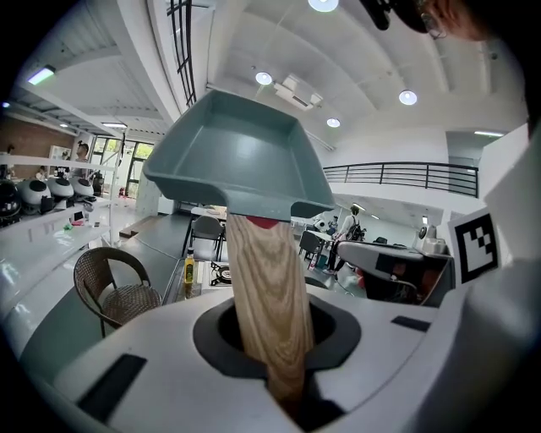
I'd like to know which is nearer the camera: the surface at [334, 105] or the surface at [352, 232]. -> surface at [352, 232]
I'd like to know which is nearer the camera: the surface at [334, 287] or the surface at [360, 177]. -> surface at [334, 287]
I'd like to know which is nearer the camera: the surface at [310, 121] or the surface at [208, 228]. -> surface at [208, 228]
